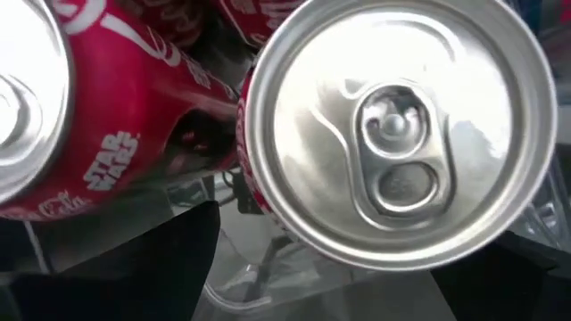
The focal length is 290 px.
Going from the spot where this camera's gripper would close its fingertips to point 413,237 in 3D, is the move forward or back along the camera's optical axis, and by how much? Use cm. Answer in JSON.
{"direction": "back", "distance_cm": 5.2}

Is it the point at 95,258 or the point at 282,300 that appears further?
the point at 282,300

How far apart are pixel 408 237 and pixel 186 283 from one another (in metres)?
0.058

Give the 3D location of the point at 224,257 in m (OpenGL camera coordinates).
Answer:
(-0.041, -0.061, -0.188)

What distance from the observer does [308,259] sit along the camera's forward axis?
182 mm

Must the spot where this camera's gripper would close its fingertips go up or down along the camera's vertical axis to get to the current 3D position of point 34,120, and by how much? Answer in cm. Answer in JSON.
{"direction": "up", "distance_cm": 2.8}

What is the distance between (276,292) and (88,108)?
6.42 inches

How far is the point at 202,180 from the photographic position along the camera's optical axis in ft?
0.603

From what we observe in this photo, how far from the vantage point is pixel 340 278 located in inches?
7.15

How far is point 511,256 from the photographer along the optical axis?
0.064 metres

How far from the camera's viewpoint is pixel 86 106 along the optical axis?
58mm

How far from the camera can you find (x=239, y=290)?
189 mm

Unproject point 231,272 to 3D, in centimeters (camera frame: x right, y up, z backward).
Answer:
(-3.7, -7.1, -18.8)

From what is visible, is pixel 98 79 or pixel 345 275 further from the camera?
pixel 345 275

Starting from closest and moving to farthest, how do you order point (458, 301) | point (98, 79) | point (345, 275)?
point (98, 79)
point (458, 301)
point (345, 275)

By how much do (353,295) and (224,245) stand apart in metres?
0.088

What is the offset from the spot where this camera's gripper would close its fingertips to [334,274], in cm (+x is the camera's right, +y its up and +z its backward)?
(1.9, -5.1, -7.2)

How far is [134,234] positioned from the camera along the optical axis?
19.5cm

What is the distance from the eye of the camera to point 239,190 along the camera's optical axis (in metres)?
0.182

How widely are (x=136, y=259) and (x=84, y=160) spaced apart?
2.4cm

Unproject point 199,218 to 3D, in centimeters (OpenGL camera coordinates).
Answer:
(-2.6, -1.6, -8.6)

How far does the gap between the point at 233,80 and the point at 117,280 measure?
13.6 centimetres

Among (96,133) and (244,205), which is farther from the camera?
(244,205)

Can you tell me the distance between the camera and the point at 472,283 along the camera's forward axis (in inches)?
2.87

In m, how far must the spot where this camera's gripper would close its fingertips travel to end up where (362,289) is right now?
0.100

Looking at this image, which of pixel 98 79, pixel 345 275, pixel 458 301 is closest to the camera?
pixel 98 79
